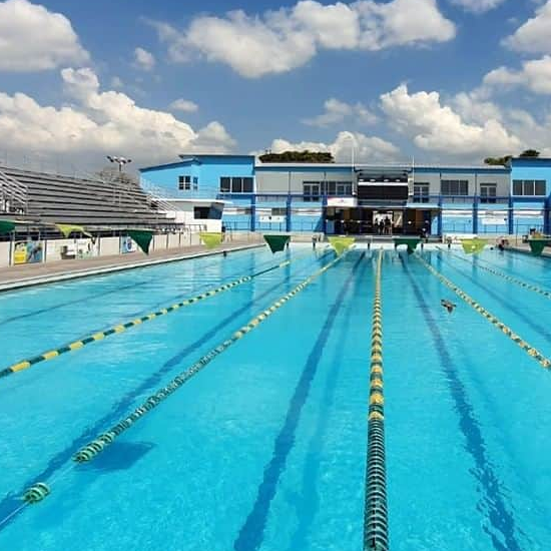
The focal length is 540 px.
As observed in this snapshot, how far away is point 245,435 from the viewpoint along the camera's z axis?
6465mm

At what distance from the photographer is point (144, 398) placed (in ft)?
25.2

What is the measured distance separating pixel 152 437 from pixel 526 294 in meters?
13.3

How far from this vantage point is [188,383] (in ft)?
27.2

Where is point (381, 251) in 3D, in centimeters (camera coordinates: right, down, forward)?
(697, -156, 3422)

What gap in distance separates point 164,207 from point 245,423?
3717 cm

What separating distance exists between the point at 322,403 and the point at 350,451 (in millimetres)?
1479

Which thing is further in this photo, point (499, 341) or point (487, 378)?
point (499, 341)

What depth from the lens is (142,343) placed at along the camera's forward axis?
34.9 ft

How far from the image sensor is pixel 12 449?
6.33m

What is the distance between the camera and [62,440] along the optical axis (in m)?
6.52

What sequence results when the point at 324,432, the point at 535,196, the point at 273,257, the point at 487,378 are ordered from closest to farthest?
the point at 324,432 → the point at 487,378 → the point at 273,257 → the point at 535,196

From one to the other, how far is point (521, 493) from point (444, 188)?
147 feet

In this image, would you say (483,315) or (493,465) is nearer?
(493,465)

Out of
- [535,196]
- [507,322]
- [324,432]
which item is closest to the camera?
[324,432]

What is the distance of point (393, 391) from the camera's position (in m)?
7.59

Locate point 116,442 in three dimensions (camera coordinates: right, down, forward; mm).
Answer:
(-1638, 1768, 6434)

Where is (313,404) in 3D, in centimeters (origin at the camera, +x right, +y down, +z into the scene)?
(55, 168, 734)

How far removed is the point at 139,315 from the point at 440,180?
3887 centimetres

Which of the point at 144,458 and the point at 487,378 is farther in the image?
the point at 487,378

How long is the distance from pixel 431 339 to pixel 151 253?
19.9 meters

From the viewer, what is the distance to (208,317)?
516 inches

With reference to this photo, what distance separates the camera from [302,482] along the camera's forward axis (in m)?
5.33
